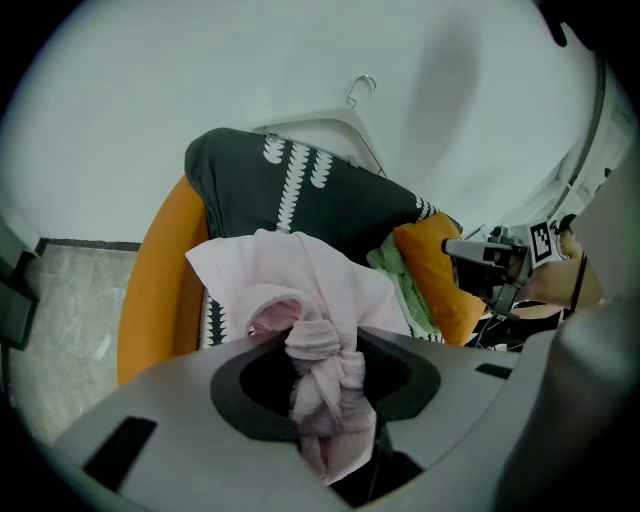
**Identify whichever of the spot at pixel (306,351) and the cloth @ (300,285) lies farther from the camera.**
cloth @ (300,285)

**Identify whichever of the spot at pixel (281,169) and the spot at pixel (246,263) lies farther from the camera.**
spot at pixel (281,169)

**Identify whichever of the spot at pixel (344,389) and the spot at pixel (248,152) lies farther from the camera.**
spot at pixel (248,152)

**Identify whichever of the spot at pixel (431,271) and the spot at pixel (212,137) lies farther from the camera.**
spot at pixel (431,271)

